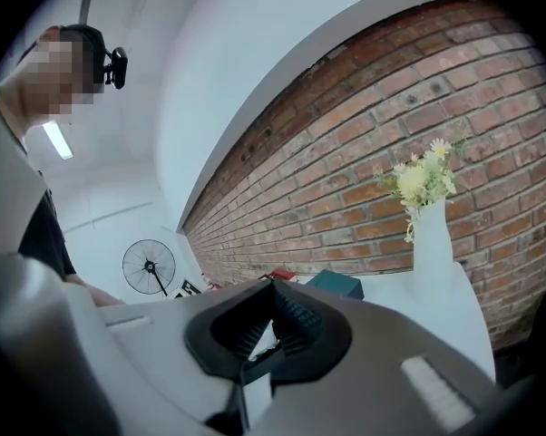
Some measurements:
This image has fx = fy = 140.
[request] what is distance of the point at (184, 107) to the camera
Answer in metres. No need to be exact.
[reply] 0.63 m
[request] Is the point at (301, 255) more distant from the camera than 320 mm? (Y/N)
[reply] Y
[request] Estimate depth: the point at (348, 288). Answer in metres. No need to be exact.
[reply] 0.31 m
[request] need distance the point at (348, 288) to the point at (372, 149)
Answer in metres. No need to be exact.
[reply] 0.38 m
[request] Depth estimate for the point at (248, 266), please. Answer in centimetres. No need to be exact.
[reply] 94 cm
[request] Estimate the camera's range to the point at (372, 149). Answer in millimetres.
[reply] 294 mm
